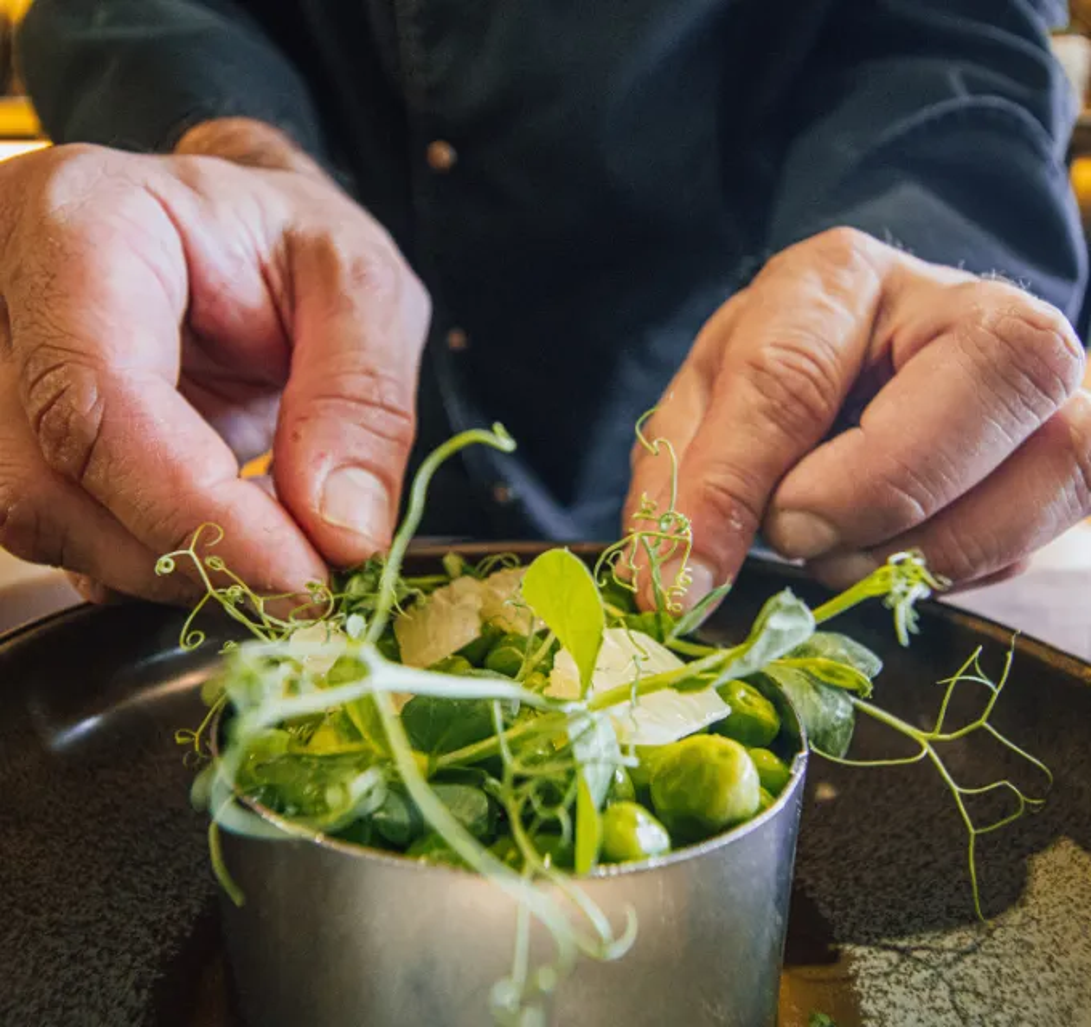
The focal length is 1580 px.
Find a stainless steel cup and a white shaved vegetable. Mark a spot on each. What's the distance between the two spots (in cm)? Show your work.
Stainless steel cup: pixel (467, 925), depth ≈ 21.4 cm
White shaved vegetable: pixel (650, 708), depth ≈ 24.0 cm
Difference in the image plane ≈ 3.7 cm
Depth difference = 24.0 - 21.4 = 2.6 cm
Total distance = √(difference in the image plane² + depth difference²) = √(3.7² + 2.6²) = 4.5 cm
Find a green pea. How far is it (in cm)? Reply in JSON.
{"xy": [705, 787], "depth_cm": 22.1}
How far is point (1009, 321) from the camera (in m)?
0.313
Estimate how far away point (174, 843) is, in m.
0.302
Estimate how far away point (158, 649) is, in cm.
35.3
